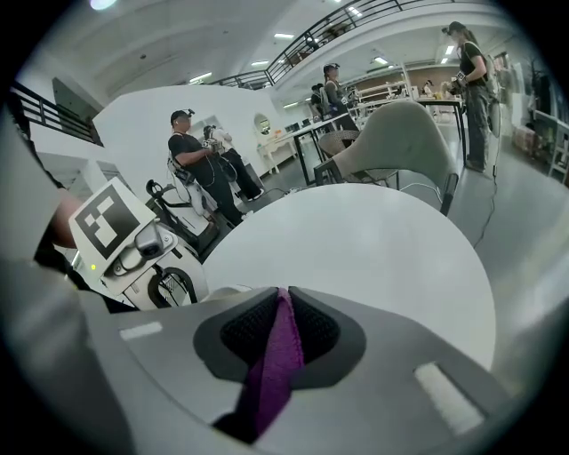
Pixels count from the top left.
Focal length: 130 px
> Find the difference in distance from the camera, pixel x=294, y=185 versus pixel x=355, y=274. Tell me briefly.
The front-to-back separation from pixel x=355, y=274 back to pixel x=294, y=185 is 2028 mm.
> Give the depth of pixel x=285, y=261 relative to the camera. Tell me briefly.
The distance from the camera to pixel x=285, y=261 is 207 mm.
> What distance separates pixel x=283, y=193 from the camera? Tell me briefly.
From where the picture was taken, pixel x=283, y=193 is about 2141 mm away.
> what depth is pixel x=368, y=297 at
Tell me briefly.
From the lens, pixel x=368, y=297 is about 116 mm away.
